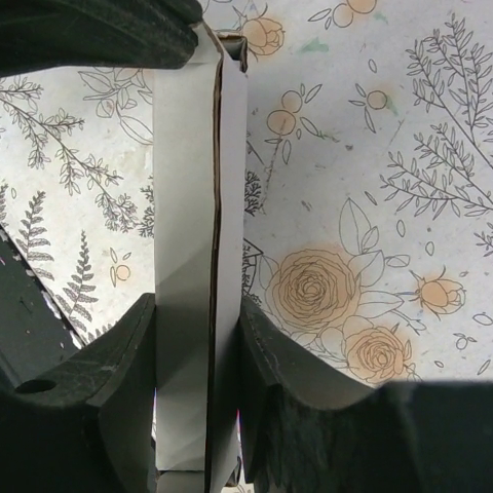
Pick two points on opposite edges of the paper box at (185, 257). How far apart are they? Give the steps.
Real size ~ 2.5 cm
Opposite edges: (155, 257), (241, 257)
Apparent size = 241 - 155 = 86 px
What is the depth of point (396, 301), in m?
0.201
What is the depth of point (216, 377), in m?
0.123
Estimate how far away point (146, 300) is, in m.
0.135
